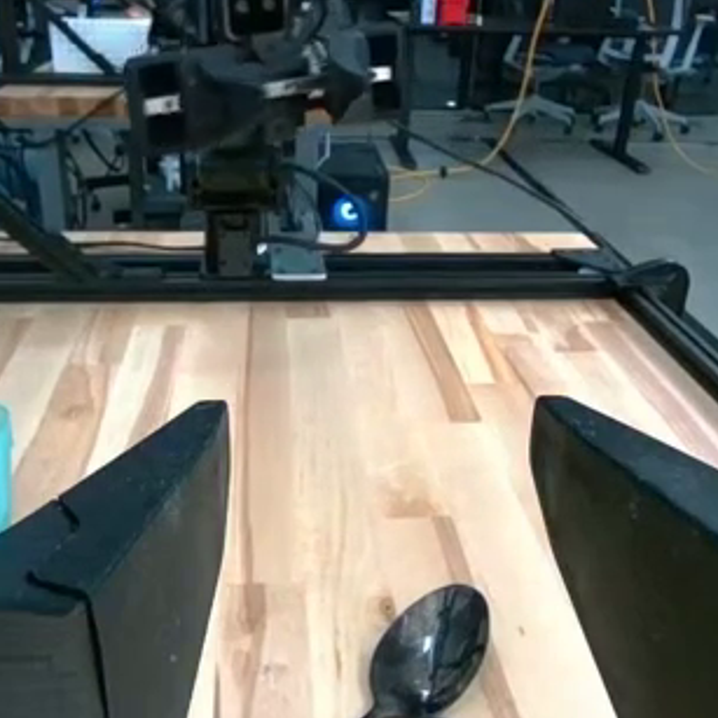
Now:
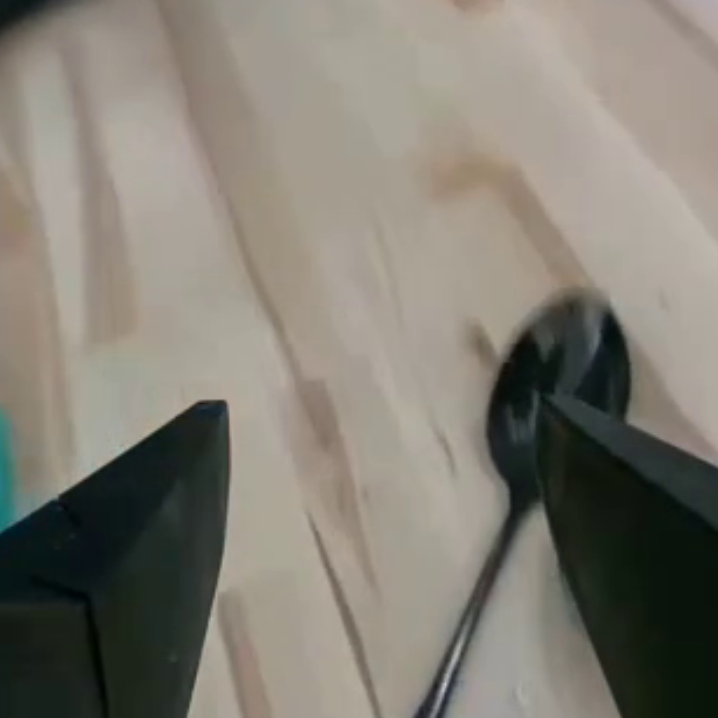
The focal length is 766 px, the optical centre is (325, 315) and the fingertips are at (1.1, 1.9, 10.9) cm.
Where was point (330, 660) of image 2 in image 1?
out of view
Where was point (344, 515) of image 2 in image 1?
[245, 677]
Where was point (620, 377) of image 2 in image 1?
[477, 651]
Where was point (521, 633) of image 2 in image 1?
out of view
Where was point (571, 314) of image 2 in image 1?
[457, 594]
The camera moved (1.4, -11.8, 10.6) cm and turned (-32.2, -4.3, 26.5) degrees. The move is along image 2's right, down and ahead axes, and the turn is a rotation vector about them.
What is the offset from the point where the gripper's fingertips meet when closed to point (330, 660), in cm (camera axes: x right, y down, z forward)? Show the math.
Match in image 1: out of view, so can't triangulate
Estimated depth: about 26.0 cm
Right of the camera = (x - centre x) * depth / focal length = (330 - 325) * 26.0 / 766 = 0.2 cm
Down from the camera = (y - centre y) * depth / focal length = (660 - 315) * 26.0 / 766 = 11.7 cm
Offset = (right, down, depth) - fingertips = (0.2, 11.7, 26.0) - (1.1, 1.9, 10.9) = (-0.9, 9.8, 15.1) cm
If I closed now, would that point be between the fingertips? no
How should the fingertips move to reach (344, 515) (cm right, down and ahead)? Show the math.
Match in image 1: (245, 677)
Lens distortion: small
With the camera's turn undone = (245, 677) rotated by (32.2, 4.3, -26.5) degrees = (367, 221)
Disparity in y = 221 - 515 = -294 px
Pixels from centre = 221 - 315 = -94 px
Depth = (focal length * move down - pixels from centre * move ahead) / disparity = (766 * (-11.8) - (-94) * 10.6) / (-294) = (-9038.8 - (-996.4)) / (-294) = -8042.4 / (-294) = 27.4 cm
Right of the camera = (x - centre x) * depth / focal length = (344 - 325) * 27.4 / 766 = 0.7 cm
Down from the camera = (y - centre y) * depth / focal length = (515 - 315) * 27.4 / 766 = 7.2 cm
Offset = (right, down, depth) - fingertips = (0.7, 7.2, 27.4) - (1.1, 1.9, 10.9) = (-0.4, 5.3, 16.5) cm
If I closed now, would that point be between the fingertips? no
